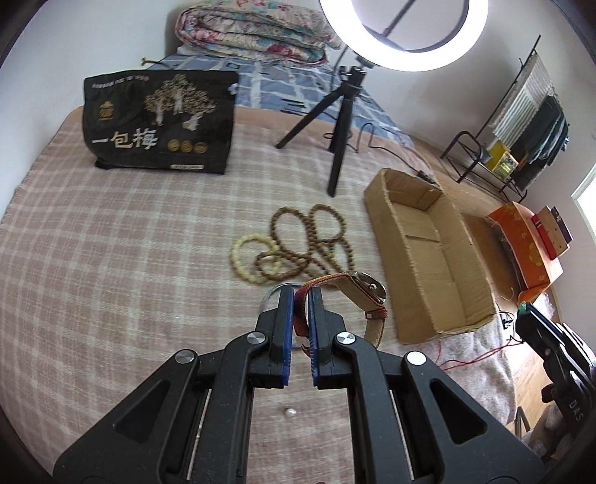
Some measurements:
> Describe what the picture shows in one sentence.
A black gripper holds a watch with a brown strap above a checked cloth, with beads, an open cardboard box, a black bag and a ring light on a tripod nearby, and a clothes rack in the background.
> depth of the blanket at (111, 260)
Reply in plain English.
I'd estimate 19.0 cm.
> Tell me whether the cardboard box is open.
Yes, the cardboard box is open at the top.
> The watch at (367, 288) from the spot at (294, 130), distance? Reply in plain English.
32.3 cm or so.
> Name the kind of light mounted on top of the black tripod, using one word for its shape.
Ring
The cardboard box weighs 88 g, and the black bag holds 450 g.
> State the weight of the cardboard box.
88 g
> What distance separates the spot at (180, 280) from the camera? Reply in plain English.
About 21.1 cm from the camera.
